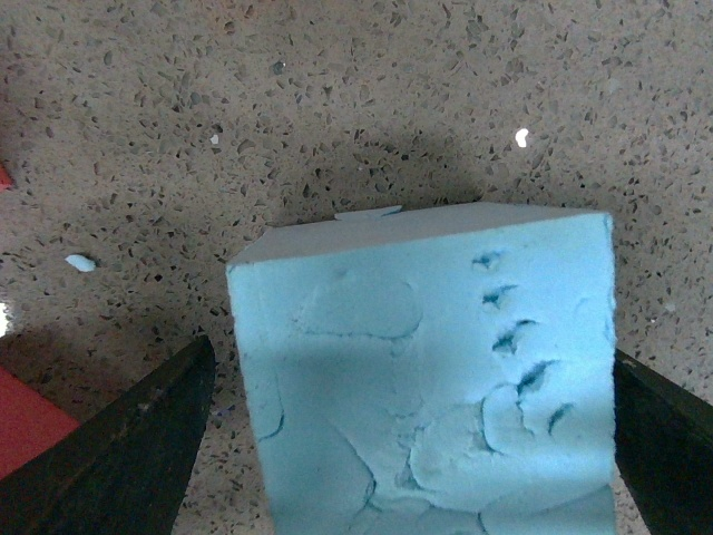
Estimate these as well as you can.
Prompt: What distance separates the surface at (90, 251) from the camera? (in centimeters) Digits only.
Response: 11.9

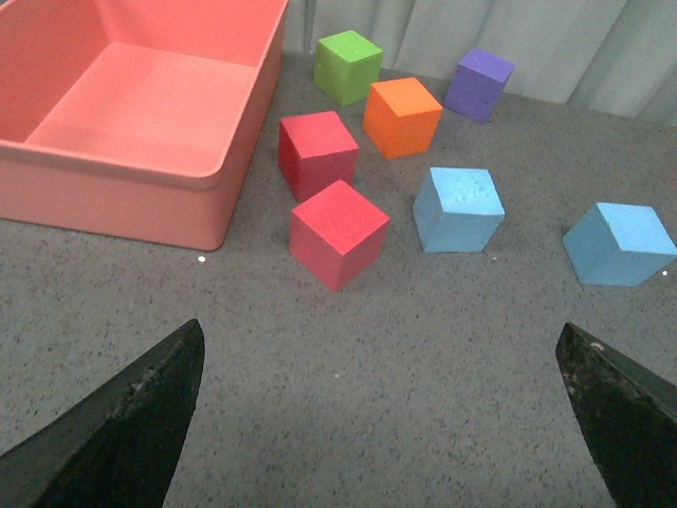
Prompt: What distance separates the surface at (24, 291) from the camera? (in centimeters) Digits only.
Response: 32.9

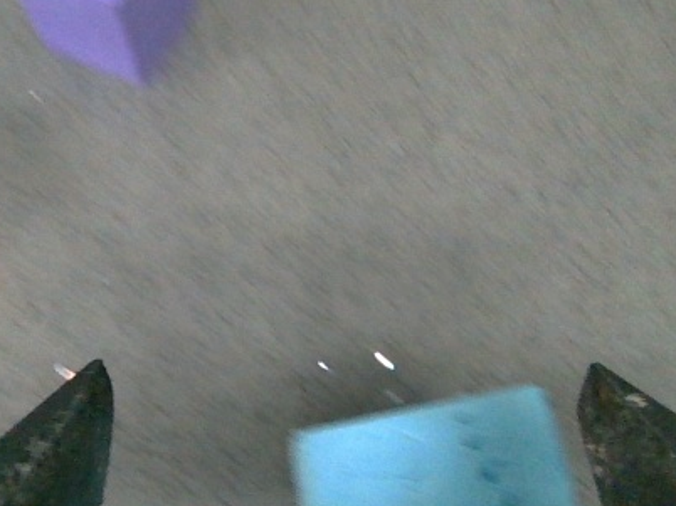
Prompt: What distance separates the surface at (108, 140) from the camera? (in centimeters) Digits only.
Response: 30.3

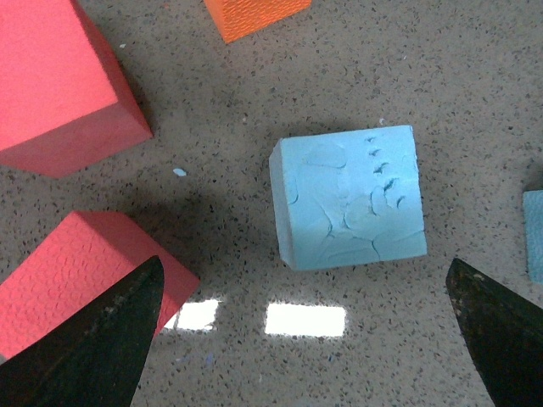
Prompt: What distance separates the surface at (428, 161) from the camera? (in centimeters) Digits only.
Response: 21.2

